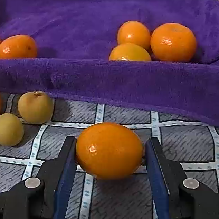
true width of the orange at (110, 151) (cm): 3.5
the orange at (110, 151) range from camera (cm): 10.1
